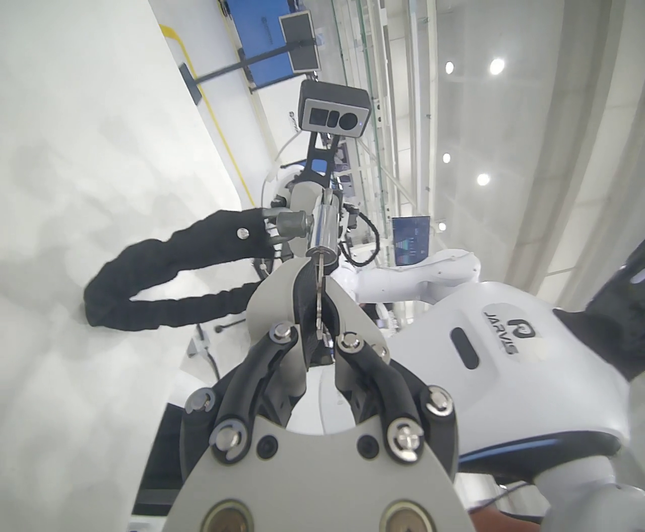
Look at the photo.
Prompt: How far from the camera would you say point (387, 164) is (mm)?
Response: The depth is 4320 mm.

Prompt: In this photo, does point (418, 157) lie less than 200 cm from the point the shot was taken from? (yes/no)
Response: no

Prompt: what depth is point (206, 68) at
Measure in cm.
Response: Its depth is about 218 cm.

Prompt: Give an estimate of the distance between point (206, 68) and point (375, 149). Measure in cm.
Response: 297 cm

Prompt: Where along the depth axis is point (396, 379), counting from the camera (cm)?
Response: Point (396, 379) sits about 7 cm away.

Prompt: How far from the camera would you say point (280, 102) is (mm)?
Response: I'd say 3230 mm.

